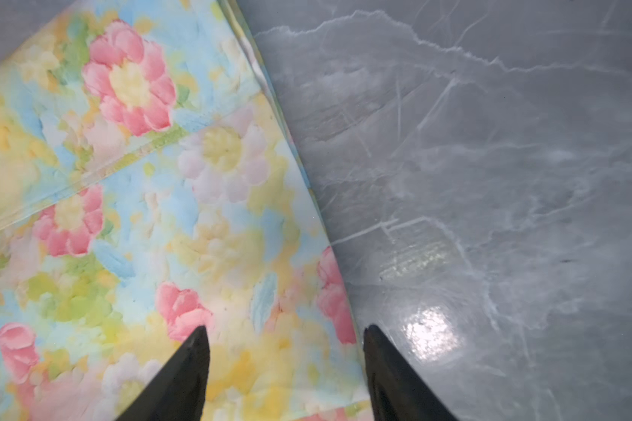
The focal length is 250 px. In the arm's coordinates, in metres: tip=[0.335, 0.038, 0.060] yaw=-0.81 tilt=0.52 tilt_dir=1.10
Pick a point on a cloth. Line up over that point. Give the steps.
Cloth: pixel (152, 209)
Where the gripper would land: (295, 303)
Offset right in the picture ≈ -0.078 m
Offset up in the picture ≈ 0.044 m
Picture right, in the arm's axes = (cos(yaw), sin(yaw)) = (cos(-0.81), sin(-0.81)) = (0.689, -0.724)
Picture up, in the arm's axes = (-sin(yaw), cos(yaw)) = (0.724, 0.689)
Move = offset right × picture right + offset up × picture up = -0.078 × (0.689, -0.724) + 0.044 × (0.724, 0.689) = (-0.022, 0.087) m
New position = tip + move = (0.335, 0.038) + (-0.022, 0.087) = (0.313, 0.125) m
Distance to move = √((-0.022)² + 0.087²) = 0.090 m
Lined up already (within 0.02 m)? 0.090 ≥ 0.02, so no
